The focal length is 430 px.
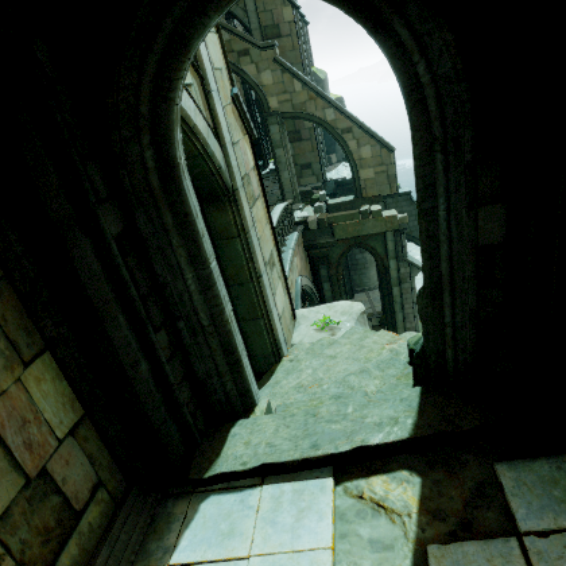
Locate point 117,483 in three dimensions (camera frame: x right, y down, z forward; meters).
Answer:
(-1.73, 2.13, 4.71)

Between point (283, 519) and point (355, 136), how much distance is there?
20.8m

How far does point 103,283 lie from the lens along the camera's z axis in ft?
13.3

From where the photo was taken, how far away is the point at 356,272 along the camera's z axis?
3011 cm

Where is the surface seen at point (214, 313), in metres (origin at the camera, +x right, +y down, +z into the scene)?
(-0.78, 0.37, 5.28)

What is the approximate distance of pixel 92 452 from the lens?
4.43m

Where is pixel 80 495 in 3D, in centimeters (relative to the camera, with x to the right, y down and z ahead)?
(-186, 199, 417)

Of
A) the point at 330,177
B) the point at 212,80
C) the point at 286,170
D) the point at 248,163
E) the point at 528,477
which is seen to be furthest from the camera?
the point at 330,177

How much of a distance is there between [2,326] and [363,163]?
21077 mm

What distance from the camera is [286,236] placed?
58.2 feet

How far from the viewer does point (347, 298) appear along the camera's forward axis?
86.3ft

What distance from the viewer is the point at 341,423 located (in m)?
4.97

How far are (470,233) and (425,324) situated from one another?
138 centimetres

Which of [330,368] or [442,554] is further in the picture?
[330,368]

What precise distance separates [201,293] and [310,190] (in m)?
22.1

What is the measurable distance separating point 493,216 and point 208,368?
367cm

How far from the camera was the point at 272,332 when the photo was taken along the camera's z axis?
31.2 ft

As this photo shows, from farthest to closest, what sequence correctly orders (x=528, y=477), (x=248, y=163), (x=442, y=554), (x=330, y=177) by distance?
(x=330, y=177) → (x=248, y=163) → (x=528, y=477) → (x=442, y=554)

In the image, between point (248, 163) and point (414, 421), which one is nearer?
point (414, 421)

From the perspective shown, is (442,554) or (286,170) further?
(286,170)

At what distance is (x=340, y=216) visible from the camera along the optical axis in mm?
19876

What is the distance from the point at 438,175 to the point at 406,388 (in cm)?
302

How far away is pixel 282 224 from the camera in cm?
1698
